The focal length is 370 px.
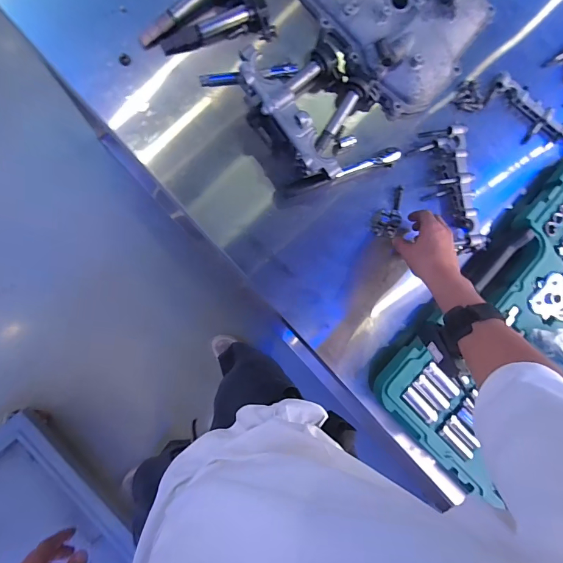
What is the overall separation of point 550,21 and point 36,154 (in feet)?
4.53

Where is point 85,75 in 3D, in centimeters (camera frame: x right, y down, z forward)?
(-27.3, -28.7, 51.4)

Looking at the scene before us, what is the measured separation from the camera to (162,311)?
1.46 m

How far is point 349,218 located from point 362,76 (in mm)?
222

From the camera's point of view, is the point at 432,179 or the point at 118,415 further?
the point at 118,415

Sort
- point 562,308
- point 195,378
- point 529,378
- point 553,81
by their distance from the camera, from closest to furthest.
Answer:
1. point 529,378
2. point 562,308
3. point 553,81
4. point 195,378

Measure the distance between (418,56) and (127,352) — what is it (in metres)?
1.32

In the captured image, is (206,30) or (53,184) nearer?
(206,30)

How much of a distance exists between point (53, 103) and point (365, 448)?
57.26 inches

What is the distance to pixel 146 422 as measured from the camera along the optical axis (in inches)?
53.65

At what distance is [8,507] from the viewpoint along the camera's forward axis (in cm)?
104.7

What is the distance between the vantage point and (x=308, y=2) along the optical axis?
0.56 metres

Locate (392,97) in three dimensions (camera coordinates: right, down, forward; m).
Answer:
(0.177, -0.294, 0.587)

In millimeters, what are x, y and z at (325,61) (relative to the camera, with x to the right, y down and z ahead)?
(66, -331, 554)

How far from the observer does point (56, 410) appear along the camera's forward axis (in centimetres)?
125.3

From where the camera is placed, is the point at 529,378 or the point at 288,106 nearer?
the point at 529,378

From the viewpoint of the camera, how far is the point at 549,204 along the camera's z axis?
592mm

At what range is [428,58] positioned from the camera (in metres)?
0.57

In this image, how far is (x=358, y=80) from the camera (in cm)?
56.3

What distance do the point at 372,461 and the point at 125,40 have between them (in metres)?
1.16

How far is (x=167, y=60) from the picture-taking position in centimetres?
54.3

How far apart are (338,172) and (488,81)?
0.33 m

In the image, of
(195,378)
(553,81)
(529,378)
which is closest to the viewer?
(529,378)
